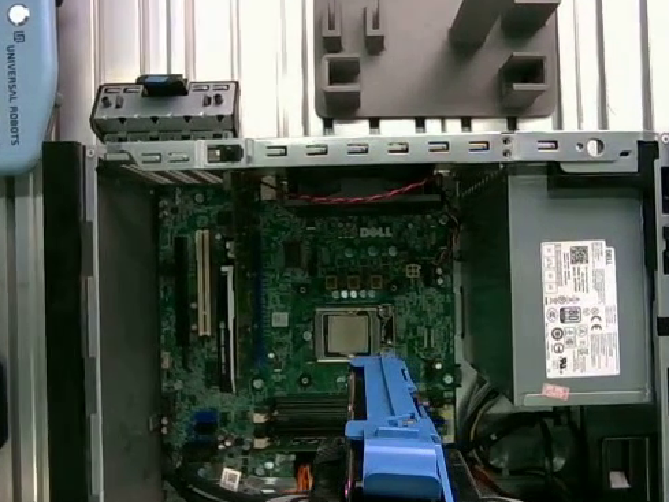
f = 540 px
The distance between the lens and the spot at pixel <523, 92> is 16.6 inches.
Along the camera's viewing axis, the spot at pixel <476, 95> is 18.0 inches out.
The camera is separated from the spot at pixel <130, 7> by 18.8 inches.
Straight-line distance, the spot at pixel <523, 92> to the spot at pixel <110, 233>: 12.6 inches.
